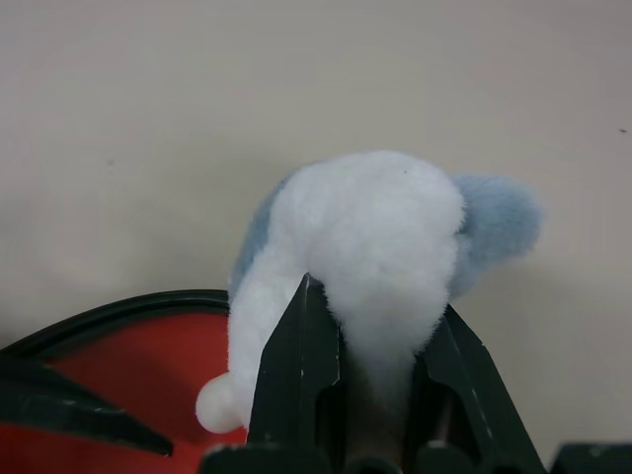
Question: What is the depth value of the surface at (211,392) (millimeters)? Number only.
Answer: 106

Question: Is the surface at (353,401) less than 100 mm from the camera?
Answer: Yes.

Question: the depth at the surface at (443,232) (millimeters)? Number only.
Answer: 67

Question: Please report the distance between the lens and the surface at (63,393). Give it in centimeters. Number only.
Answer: 10.4

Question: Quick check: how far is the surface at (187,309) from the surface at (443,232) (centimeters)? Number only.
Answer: 11.0

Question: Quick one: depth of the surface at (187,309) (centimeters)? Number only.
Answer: 14.7

